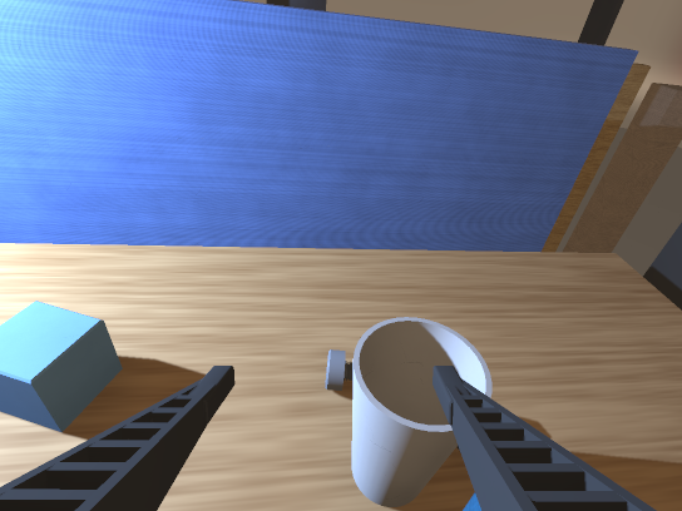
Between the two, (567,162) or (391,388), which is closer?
(391,388)

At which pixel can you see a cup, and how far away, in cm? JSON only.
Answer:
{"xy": [409, 393], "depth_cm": 24.7}

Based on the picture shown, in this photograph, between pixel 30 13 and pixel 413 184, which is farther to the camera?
pixel 413 184

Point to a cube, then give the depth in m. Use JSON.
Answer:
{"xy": [43, 365], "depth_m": 0.235}

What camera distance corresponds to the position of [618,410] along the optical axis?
30.6 centimetres

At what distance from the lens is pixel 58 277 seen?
1.241 feet

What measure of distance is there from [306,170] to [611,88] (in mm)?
440

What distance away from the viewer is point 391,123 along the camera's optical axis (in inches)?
20.69

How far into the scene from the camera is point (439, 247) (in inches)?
25.94

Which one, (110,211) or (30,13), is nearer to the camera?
(30,13)

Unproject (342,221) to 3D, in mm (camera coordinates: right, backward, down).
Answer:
(4, -608, -54)

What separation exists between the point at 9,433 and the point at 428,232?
1.802ft

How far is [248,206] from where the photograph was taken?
0.58m

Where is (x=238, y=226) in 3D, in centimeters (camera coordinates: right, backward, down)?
(-15.6, -59.5, -4.5)

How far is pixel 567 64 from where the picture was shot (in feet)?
1.65

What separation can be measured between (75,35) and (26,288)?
0.28 meters

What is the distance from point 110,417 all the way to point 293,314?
0.16 meters

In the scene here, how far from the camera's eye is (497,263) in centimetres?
46.6

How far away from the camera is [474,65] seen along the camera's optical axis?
493 millimetres
